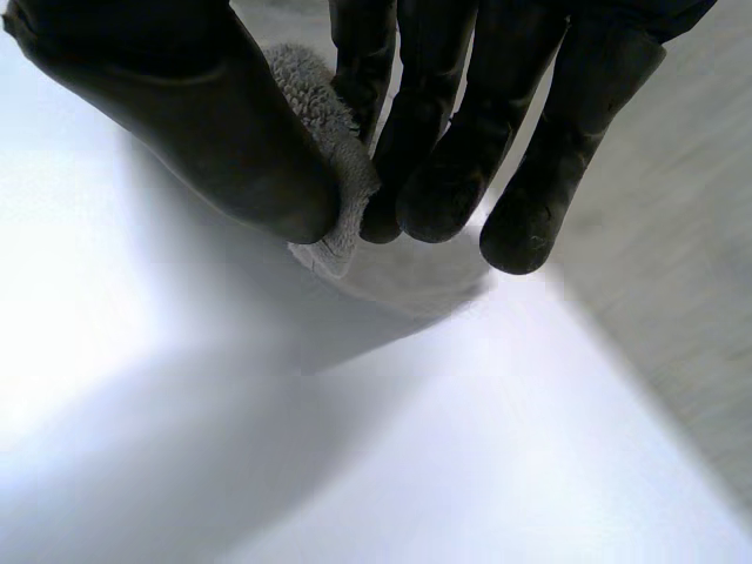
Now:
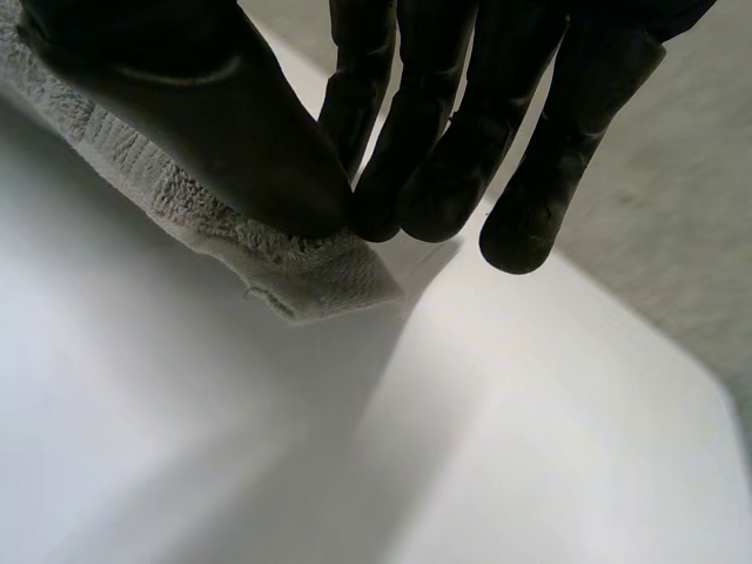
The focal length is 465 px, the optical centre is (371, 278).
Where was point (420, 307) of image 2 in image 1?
[472, 507]
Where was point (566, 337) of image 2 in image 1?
[643, 542]
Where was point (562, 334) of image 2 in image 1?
[638, 536]
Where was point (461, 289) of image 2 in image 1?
[526, 464]
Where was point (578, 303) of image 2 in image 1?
[660, 474]
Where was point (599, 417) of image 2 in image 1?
out of view
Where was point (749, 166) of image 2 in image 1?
out of view
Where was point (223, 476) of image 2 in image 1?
out of view
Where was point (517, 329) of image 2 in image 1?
[586, 534]
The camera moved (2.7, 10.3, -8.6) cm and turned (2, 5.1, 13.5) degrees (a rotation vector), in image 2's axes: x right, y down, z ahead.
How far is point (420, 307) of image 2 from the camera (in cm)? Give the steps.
Same point in image 1: (472, 507)
Lens distortion: small
Without the rotation = (472, 507) rotated by (-2, -5.1, -13.5) degrees = (483, 497)
Disparity in y = 497 - 307 = 190 px
Pixels from centre = 497 - 278 = 219 px
Depth = (focal length · move down - pixels from centre · move ahead) / disparity = (465 · 10.3 - 219 · (-8.6)) / 190 = (4789.5 - (-1883.4)) / 190 = 6672.9 / 190 = 35.1 cm
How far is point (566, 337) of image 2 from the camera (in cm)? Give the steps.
Same point in image 1: (643, 542)
Lens distortion: small
Without the rotation = (643, 542) rotated by (-2, -5.1, -13.5) degrees = (647, 485)
Disparity in y = 485 - 337 = 148 px
Pixels from centre = 485 - 278 = 207 px
Depth = (focal length · move down - pixels from centre · move ahead) / disparity = (465 · 10.3 - 207 · (-8.6)) / 148 = (4789.5 - (-1780.2)) / 148 = 6569.7 / 148 = 44.4 cm
